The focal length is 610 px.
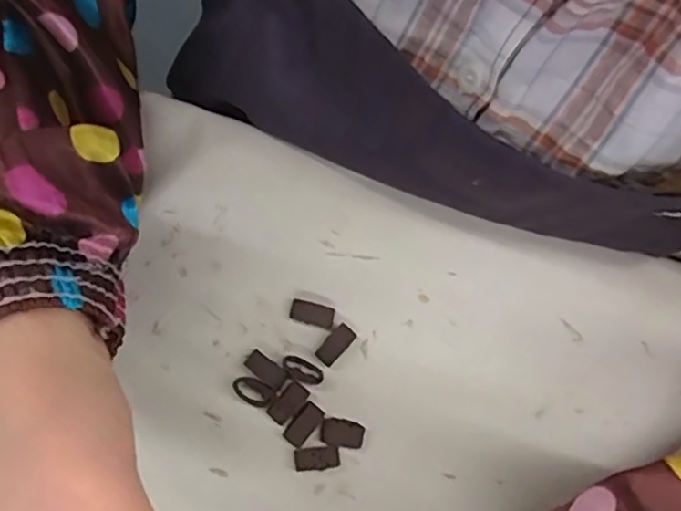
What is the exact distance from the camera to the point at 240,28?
28.5cm

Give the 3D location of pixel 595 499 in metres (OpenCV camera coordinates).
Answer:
(0.087, 0.083, 0.215)

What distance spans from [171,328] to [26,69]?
0.131m

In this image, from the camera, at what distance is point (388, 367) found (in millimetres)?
295

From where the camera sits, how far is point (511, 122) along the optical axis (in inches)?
10.50

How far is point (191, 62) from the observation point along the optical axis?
12.29 inches

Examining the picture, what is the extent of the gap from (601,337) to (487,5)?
0.163 meters

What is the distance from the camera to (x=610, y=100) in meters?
0.236

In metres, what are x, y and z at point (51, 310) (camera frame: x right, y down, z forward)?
(-0.088, 0.017, 0.181)

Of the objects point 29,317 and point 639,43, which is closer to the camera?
point 29,317

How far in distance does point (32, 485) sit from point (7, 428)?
0.017 metres

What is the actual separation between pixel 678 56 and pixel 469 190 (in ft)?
0.285

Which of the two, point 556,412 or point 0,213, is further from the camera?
point 556,412

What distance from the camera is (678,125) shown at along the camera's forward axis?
232 millimetres

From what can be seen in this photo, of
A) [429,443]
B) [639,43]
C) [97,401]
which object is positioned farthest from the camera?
[429,443]

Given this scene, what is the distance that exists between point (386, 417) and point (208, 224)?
0.419 ft

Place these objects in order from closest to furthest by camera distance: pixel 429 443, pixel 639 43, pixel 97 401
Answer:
1. pixel 97 401
2. pixel 639 43
3. pixel 429 443

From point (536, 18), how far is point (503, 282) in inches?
4.85

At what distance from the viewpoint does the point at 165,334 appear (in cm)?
29.2

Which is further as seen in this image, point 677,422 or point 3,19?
point 677,422

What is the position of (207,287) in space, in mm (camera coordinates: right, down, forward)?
(-66, 16, 297)

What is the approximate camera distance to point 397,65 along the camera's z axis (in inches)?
9.41

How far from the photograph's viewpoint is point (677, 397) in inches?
11.88
